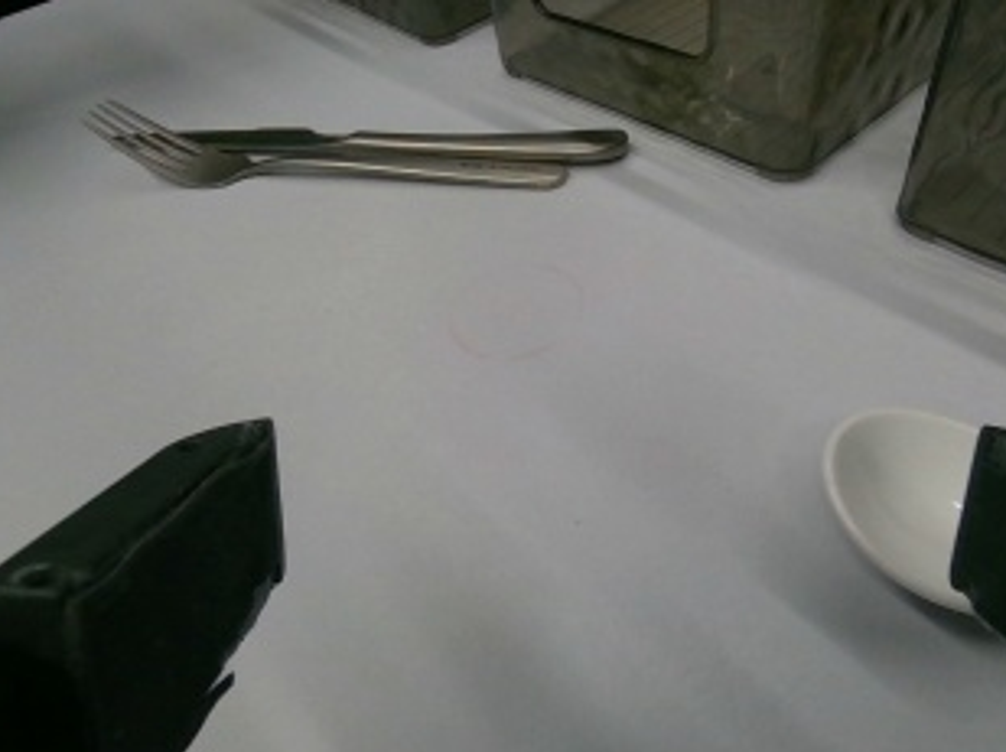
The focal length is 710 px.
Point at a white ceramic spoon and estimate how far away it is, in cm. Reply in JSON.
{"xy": [900, 450], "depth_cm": 14.4}
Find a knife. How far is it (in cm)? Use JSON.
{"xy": [281, 141], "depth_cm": 28.5}
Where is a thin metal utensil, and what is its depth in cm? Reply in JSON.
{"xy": [180, 161], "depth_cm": 28.7}
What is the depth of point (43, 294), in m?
0.247
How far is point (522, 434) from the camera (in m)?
0.176
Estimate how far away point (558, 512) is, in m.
0.160
